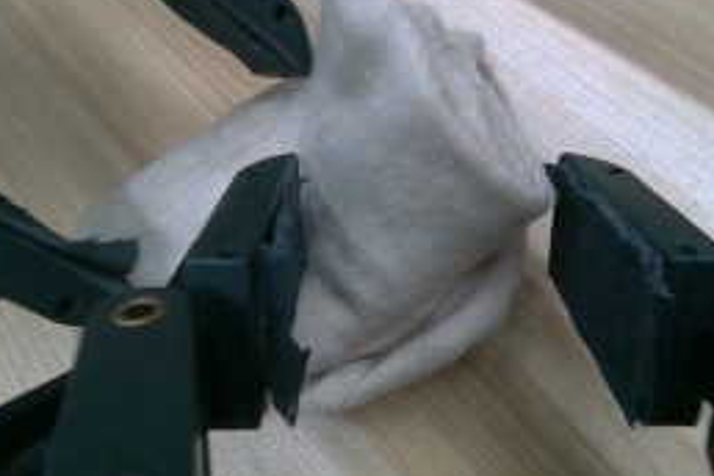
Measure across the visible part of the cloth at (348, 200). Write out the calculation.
Real size ≈ 5.4 cm
Edges: (244, 103), (491, 334)
Size in pixels = sqrt((491 - 244)^2 + (334 - 103)^2) = 338 px
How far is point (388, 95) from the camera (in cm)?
7.2
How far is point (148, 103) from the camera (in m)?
0.154
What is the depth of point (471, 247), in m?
0.076
